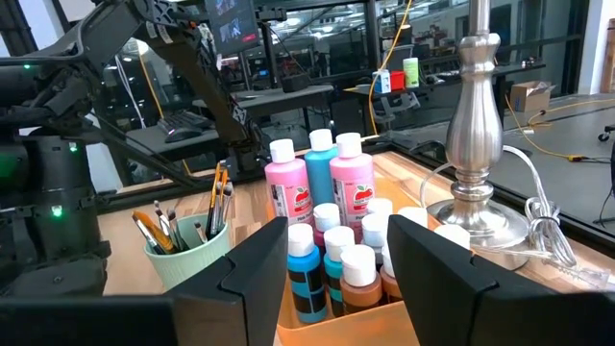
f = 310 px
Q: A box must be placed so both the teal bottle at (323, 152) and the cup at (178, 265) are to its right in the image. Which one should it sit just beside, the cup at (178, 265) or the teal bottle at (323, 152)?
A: The cup.
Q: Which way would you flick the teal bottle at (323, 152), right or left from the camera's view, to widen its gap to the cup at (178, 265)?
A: Right.
